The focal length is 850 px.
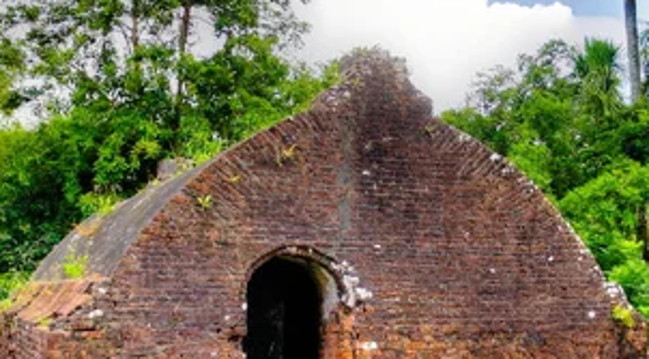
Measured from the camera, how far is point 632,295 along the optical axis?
1229 centimetres

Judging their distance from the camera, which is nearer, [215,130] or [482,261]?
[482,261]

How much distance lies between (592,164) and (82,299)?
11.0 metres

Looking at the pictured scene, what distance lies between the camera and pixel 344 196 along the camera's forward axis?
26.8 ft

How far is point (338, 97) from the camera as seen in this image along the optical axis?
8396 millimetres

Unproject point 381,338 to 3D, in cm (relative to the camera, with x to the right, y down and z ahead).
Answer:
(54, 151, 799)

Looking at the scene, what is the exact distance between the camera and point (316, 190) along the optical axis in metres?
8.07

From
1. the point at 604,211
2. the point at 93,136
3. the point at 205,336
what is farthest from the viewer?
the point at 93,136

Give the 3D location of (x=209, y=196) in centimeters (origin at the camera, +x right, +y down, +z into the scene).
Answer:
(-103, 16, 761)

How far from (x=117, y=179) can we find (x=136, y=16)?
4433mm

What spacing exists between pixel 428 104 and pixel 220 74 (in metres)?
11.1

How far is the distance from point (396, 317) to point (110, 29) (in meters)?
14.2

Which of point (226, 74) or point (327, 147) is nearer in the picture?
point (327, 147)

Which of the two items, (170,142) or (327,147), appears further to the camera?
(170,142)

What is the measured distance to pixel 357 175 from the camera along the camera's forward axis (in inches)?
326

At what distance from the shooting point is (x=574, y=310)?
885 centimetres

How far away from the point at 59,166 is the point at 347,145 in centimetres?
1202

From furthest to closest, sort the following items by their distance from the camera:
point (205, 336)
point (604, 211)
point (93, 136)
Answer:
point (93, 136), point (604, 211), point (205, 336)

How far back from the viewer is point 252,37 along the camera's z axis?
66.5 ft

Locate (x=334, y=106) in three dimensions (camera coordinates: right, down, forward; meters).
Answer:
(0.09, -0.71, 8.36)

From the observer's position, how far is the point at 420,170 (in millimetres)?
8530

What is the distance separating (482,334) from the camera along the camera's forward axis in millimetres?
8397

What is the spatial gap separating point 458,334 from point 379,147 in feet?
6.58
